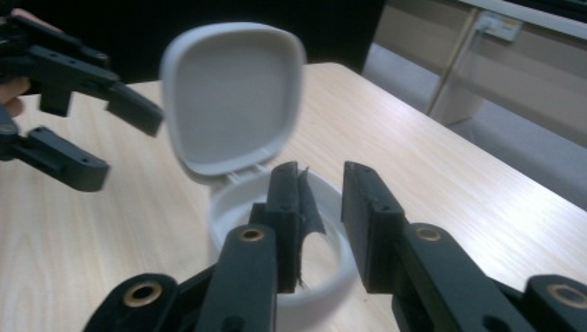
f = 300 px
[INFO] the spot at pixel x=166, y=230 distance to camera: 10 in
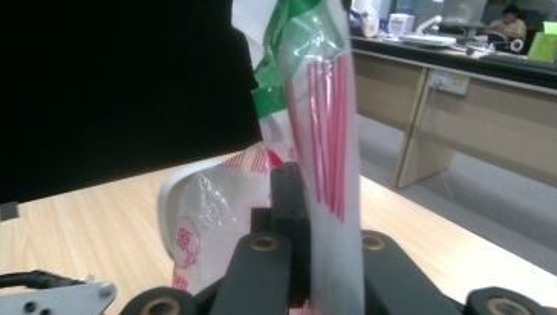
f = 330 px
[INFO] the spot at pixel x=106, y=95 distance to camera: 30 in
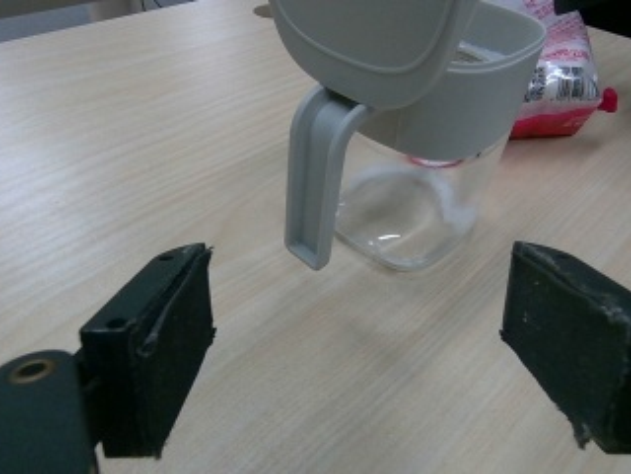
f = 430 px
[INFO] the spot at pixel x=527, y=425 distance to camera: 6 in
